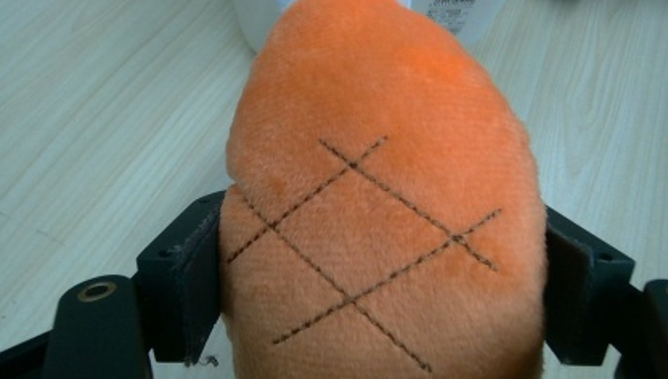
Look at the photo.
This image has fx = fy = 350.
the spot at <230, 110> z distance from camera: 22.8 cm
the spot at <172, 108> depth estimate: 22.6 cm
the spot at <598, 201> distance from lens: 21.8 cm
